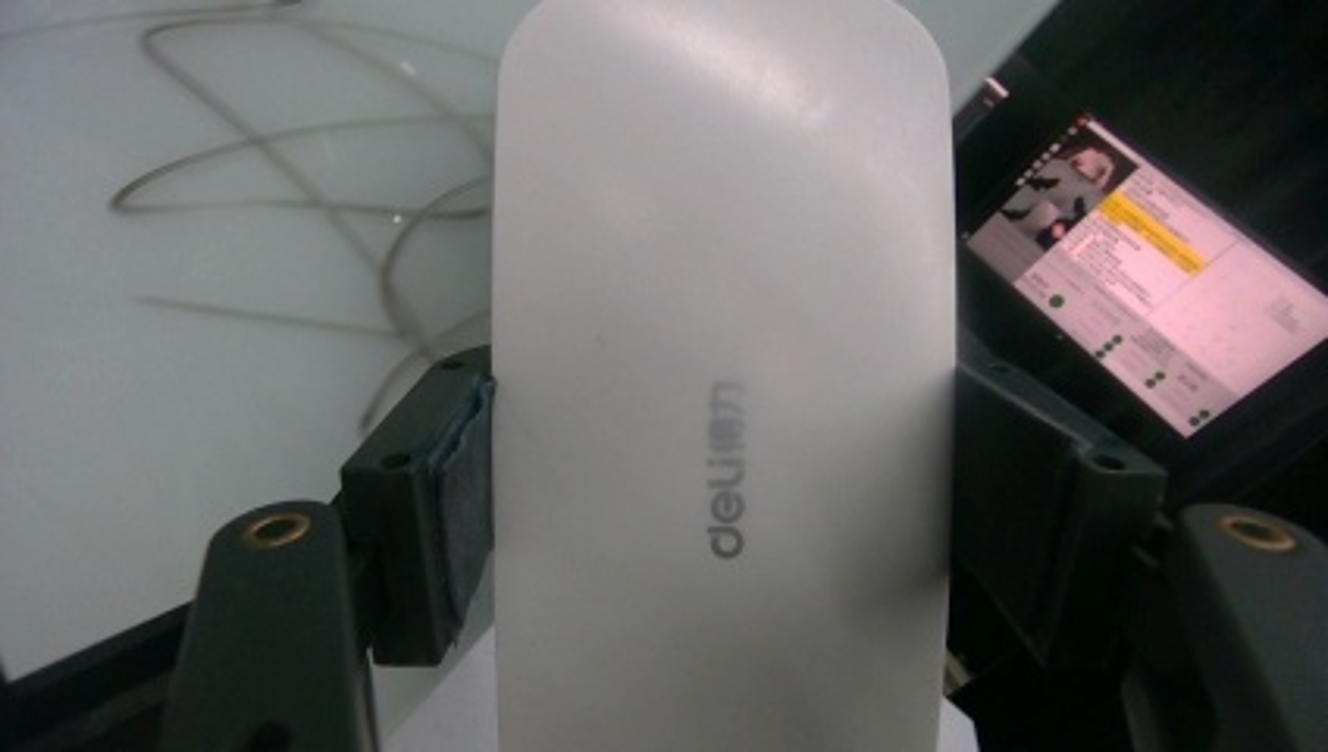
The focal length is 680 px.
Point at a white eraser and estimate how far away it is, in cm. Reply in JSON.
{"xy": [721, 377], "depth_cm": 8.8}
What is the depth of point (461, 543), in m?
0.077
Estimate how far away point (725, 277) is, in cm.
8.8
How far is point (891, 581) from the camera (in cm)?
8.8
